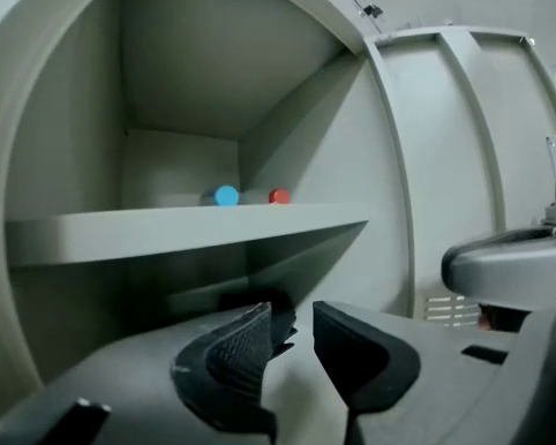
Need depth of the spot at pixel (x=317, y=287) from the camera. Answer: Approx. 27.4 centimeters.
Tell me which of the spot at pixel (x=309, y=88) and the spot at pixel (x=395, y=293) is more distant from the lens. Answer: The spot at pixel (x=309, y=88).
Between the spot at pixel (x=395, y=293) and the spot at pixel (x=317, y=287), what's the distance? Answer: Approx. 12.7 centimeters.
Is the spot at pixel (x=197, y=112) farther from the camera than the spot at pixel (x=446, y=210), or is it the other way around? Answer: The spot at pixel (x=197, y=112).
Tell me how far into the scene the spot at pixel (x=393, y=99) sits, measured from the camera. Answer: Approx. 13.8 centimeters.
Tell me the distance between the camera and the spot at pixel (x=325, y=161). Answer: Approx. 24.4 centimeters.
